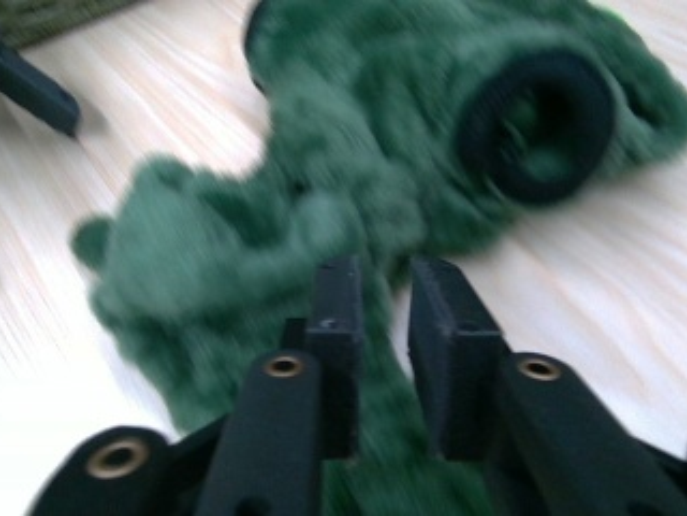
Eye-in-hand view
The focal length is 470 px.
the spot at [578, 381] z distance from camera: 6.7 centimeters
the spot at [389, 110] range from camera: 16.0 centimeters
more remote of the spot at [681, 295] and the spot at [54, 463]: The spot at [681, 295]
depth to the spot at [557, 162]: 14.1 centimeters
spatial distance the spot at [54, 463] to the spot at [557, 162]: 18.1 centimeters
